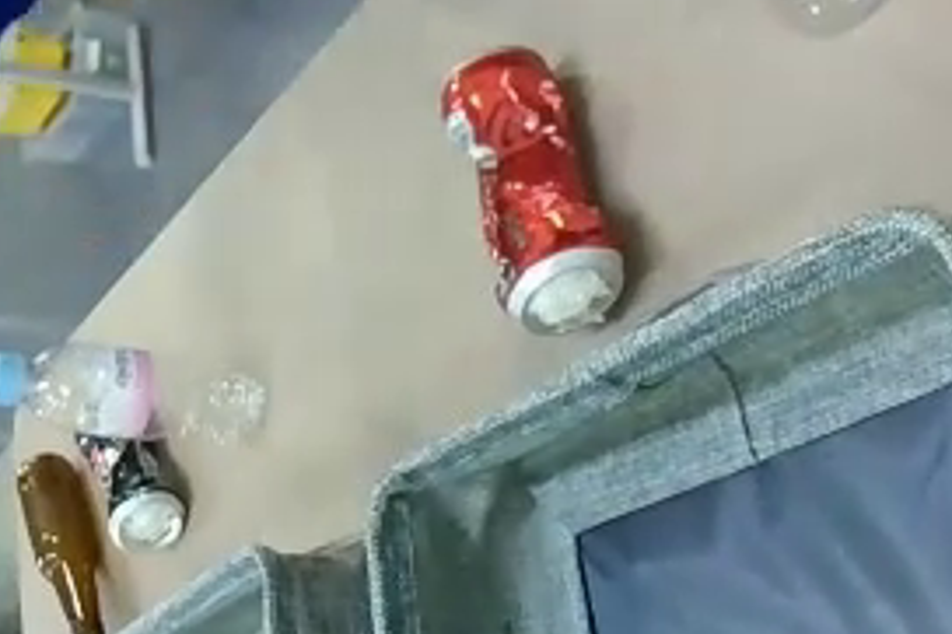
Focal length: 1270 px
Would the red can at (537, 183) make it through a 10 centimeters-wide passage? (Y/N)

Y.

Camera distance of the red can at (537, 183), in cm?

From the lens, the red can at (537, 183) is about 51.9 centimeters away.

